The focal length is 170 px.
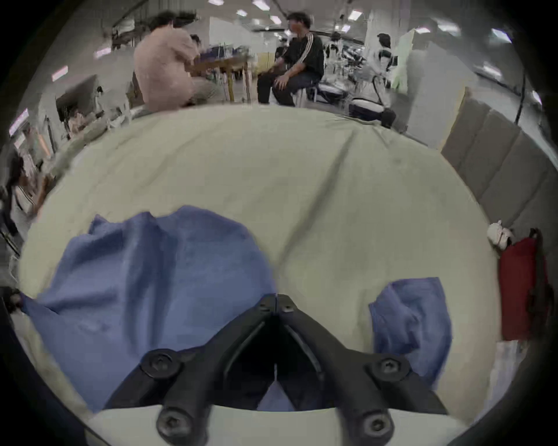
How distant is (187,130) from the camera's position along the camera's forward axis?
394 millimetres

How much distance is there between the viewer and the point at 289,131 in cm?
39.3

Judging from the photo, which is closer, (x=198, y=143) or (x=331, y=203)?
(x=331, y=203)

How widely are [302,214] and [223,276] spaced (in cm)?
12.9

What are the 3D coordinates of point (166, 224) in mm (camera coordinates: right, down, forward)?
(-123, 1, 154)

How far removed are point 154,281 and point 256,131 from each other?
39.5cm

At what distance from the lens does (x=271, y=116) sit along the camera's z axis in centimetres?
48.3

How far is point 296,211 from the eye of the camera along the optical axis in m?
0.219

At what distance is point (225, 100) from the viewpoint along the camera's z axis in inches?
49.85

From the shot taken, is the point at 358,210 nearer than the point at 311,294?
No

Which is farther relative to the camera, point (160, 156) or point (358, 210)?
point (160, 156)

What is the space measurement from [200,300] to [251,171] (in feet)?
0.710

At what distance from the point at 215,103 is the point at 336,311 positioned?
66.38 inches

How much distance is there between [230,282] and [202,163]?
0.805ft

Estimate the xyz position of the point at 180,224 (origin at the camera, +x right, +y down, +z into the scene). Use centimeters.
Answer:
(-10.3, 0.2, 15.4)

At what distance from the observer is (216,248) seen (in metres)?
0.143

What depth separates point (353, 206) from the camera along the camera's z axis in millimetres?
234

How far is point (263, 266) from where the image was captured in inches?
5.26

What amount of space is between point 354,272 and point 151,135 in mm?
667

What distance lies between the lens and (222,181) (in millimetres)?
249

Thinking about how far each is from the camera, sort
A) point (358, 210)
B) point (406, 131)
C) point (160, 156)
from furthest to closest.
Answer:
point (406, 131) > point (160, 156) > point (358, 210)

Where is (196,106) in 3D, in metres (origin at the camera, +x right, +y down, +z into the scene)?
(-0.693, -0.985, 1.050)

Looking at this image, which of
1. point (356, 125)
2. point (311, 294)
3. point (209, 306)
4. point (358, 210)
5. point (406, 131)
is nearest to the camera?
point (209, 306)
